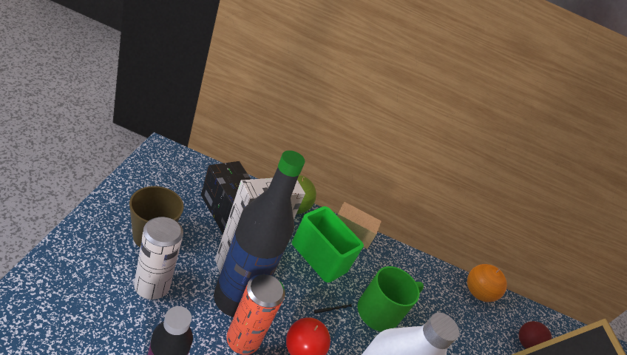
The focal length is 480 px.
How far does the cup at pixel (152, 207) sit from the box at pixel (359, 223), in millimeters? No need to be exact. 386 millimeters
What's the distance between point (483, 287) and the can at pixel (255, 313), in millimeters? No need to be exact. 494 millimeters
am i right that point (617, 137) is further from camera than the cup at pixel (152, 207)
(yes/no) yes
Compare the box at pixel (359, 223) with the mug at pixel (381, 305): which one is closer to the camera? the mug
